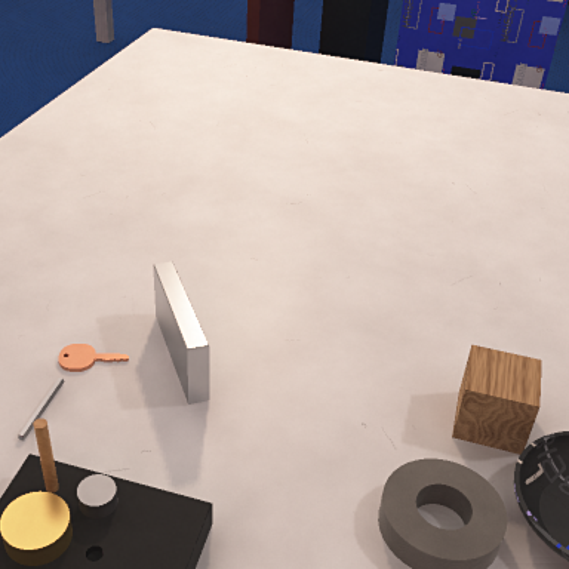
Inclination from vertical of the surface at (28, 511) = 90 degrees
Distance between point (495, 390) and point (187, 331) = 7.9 inches
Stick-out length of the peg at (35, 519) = 0.6 inches
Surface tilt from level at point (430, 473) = 0 degrees
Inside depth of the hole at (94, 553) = 0.2 inches
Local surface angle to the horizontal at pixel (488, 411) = 90 degrees
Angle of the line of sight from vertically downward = 53 degrees
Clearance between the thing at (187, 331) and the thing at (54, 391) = 3.1 inches
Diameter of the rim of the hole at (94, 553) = 0.4 inches
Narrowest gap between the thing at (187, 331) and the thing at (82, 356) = 1.2 inches
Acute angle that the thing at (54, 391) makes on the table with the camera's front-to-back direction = 12 degrees
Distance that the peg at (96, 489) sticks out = 0.4 inches
